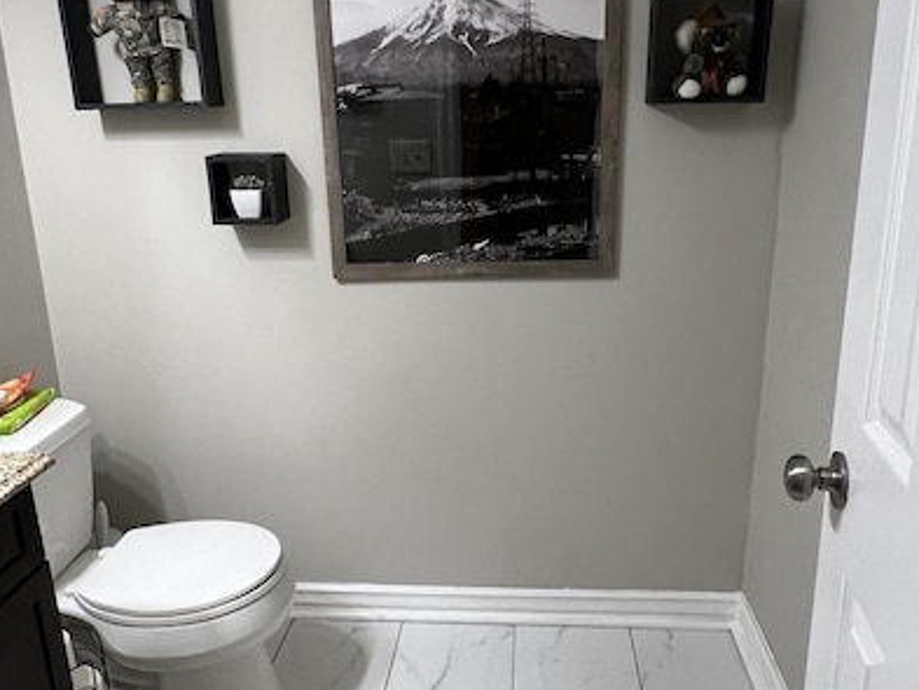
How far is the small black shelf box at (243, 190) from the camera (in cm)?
189.6
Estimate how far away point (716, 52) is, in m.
1.721
